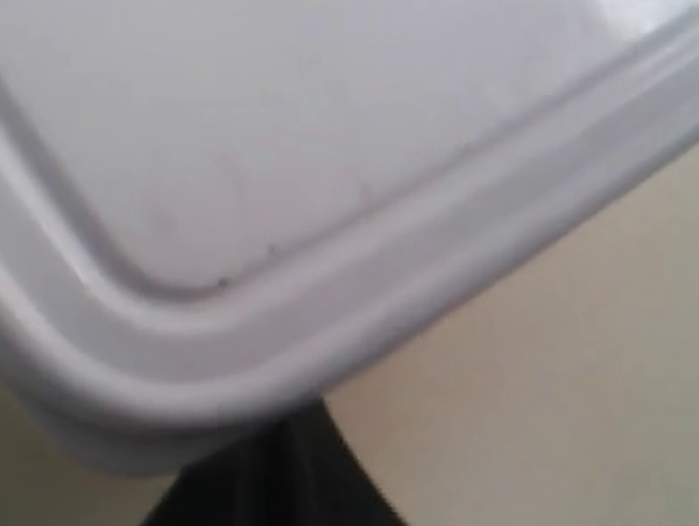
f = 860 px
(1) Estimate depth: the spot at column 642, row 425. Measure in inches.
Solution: around 8.2 in
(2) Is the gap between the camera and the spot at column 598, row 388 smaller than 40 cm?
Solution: yes
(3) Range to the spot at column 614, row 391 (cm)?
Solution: around 20.5 cm
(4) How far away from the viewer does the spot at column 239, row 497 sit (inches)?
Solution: around 3.4 in
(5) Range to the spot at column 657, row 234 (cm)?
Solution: around 21.2 cm
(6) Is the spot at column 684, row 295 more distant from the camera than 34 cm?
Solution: no
